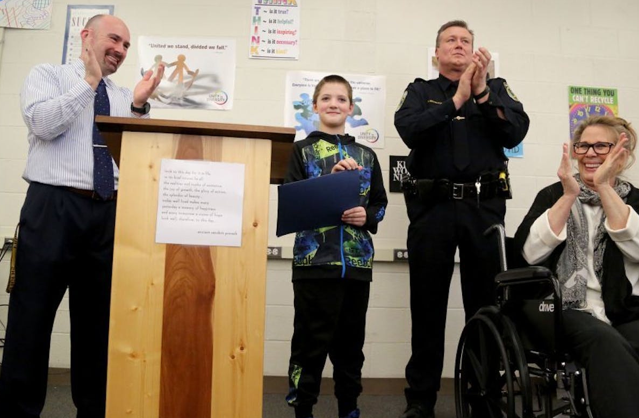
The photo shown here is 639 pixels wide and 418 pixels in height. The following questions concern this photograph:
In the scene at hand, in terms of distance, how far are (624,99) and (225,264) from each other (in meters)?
2.98

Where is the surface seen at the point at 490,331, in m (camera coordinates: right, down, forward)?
(0.54, 0.38, 1.57)

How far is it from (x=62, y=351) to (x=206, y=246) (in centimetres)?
219

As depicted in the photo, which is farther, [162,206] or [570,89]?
[570,89]

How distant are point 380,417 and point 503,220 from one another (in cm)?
106

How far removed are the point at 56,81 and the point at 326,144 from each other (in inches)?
39.4

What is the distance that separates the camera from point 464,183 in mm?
2185

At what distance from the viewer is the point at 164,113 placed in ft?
9.82

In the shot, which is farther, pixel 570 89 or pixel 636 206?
pixel 570 89

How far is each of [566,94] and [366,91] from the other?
48.7 inches

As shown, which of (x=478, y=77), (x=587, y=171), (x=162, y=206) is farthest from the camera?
(x=478, y=77)

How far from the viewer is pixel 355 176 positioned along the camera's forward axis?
1557mm

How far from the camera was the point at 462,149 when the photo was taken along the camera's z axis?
222 centimetres

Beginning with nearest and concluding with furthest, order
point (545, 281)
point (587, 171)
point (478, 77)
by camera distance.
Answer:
1. point (545, 281)
2. point (587, 171)
3. point (478, 77)

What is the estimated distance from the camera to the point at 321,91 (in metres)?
1.99

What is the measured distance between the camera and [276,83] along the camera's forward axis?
303 cm

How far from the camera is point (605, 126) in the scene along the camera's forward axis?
177 cm

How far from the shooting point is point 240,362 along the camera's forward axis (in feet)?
3.74

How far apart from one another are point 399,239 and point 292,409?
1106 mm

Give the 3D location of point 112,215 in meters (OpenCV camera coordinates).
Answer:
(-0.77, 0.03, 1.92)

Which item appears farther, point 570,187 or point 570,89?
point 570,89

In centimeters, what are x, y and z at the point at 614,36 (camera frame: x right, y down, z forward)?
(185, -108, 316)

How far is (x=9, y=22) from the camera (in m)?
3.06
